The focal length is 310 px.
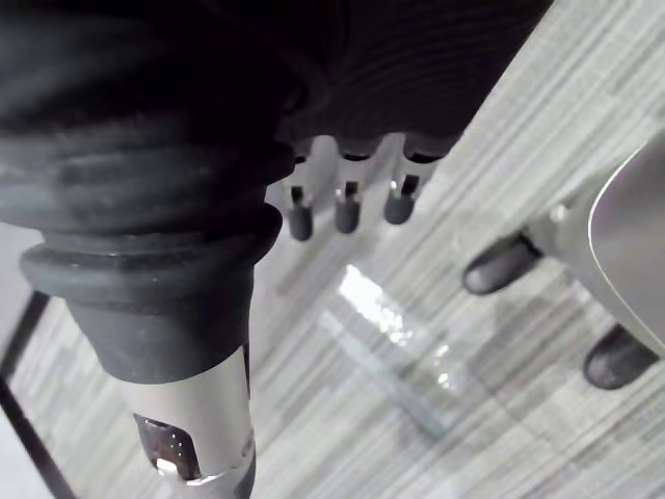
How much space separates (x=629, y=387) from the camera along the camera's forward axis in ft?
1.48

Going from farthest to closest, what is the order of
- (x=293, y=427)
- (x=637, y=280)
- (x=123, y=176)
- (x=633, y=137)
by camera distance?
(x=293, y=427)
(x=633, y=137)
(x=637, y=280)
(x=123, y=176)

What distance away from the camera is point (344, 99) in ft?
0.21

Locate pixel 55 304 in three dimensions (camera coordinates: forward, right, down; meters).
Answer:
(0.920, -0.802, 0.117)

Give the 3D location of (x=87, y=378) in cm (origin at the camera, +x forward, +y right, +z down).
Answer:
(87.5, -67.0, 32.1)

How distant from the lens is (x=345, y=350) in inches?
23.53

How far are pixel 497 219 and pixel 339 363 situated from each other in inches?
14.58

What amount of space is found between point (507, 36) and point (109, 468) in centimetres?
118.7

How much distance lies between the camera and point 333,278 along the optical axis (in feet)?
1.98

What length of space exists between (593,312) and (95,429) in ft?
3.91

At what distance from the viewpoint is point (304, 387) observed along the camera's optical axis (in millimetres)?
630

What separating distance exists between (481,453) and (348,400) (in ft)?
0.77

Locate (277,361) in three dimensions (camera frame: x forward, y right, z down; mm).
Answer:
(650, -101, 201)

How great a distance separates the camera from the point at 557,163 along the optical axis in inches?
17.71

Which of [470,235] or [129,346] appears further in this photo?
[470,235]

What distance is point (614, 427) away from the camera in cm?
45.6

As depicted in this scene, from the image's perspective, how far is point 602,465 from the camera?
0.46m

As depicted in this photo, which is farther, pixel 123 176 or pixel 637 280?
pixel 637 280

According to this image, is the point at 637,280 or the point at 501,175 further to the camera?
the point at 501,175

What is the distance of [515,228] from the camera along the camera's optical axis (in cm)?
47.9

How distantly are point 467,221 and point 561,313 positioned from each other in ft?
0.64

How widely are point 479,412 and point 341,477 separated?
293mm

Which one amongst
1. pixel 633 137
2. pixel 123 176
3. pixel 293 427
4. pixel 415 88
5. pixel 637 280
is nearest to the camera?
pixel 123 176
